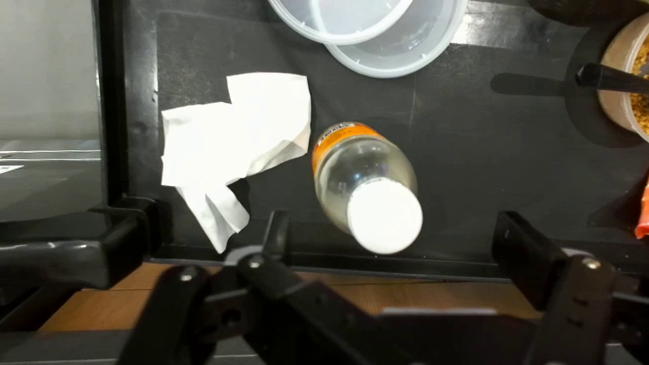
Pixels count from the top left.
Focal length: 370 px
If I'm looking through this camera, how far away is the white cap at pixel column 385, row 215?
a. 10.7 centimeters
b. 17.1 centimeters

b. 17.1 centimeters

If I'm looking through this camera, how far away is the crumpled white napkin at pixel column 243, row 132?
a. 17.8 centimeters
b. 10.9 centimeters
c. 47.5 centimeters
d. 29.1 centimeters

d. 29.1 centimeters

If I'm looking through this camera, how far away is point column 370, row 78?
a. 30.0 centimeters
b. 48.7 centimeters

a. 30.0 centimeters

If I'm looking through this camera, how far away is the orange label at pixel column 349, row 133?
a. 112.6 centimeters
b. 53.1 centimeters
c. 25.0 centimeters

c. 25.0 centimeters

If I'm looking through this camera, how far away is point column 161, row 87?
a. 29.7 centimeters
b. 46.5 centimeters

a. 29.7 centimeters

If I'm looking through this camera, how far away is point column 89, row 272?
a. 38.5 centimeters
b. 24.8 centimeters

b. 24.8 centimeters

